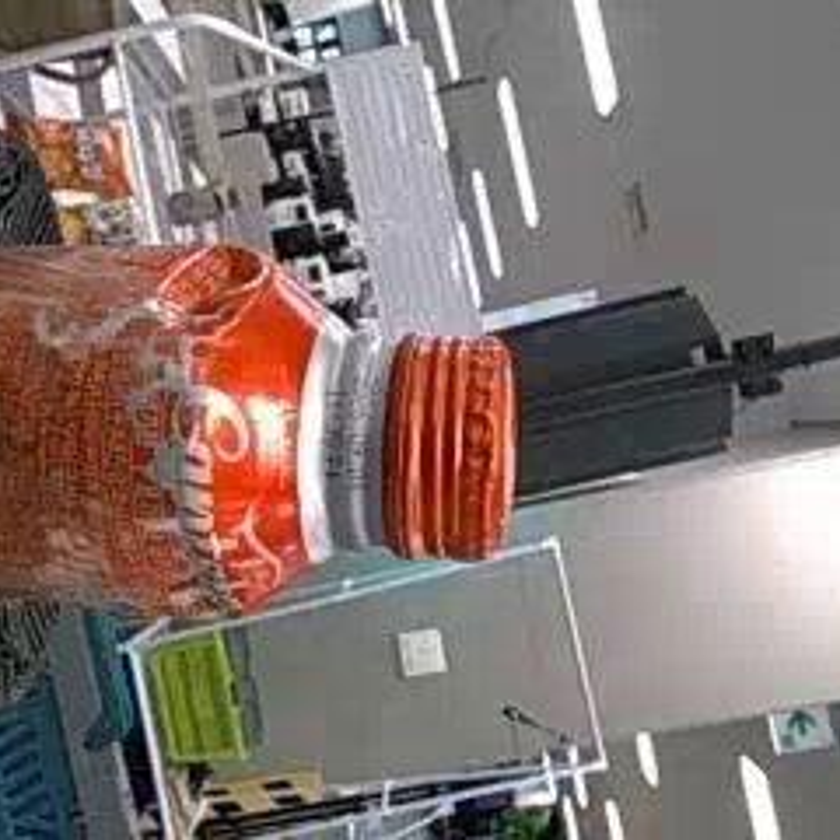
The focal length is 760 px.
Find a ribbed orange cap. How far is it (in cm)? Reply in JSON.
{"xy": [449, 407], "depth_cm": 13.0}
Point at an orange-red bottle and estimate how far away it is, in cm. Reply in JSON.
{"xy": [68, 425], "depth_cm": 12.3}
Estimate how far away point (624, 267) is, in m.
4.42
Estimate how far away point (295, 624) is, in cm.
222.4
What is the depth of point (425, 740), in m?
2.18
